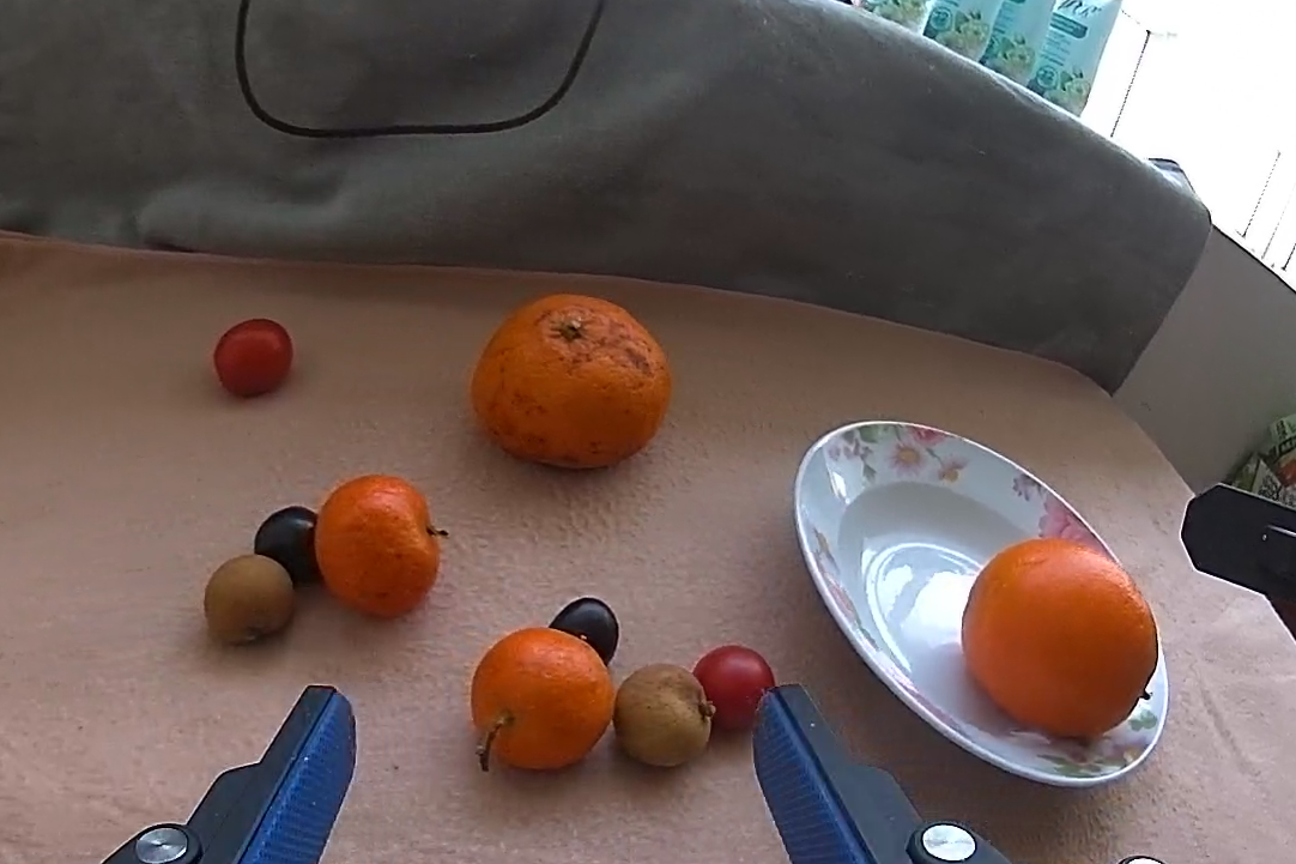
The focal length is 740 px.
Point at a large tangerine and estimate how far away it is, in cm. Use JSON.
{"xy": [570, 381], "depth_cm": 25.0}
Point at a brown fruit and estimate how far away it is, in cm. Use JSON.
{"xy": [662, 717], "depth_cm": 18.4}
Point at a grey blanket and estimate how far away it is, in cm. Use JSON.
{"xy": [570, 106], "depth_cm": 30.5}
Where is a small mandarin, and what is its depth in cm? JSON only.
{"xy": [543, 699], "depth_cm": 17.4}
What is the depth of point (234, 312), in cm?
31.8
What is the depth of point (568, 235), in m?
0.346
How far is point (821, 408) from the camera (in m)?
0.351
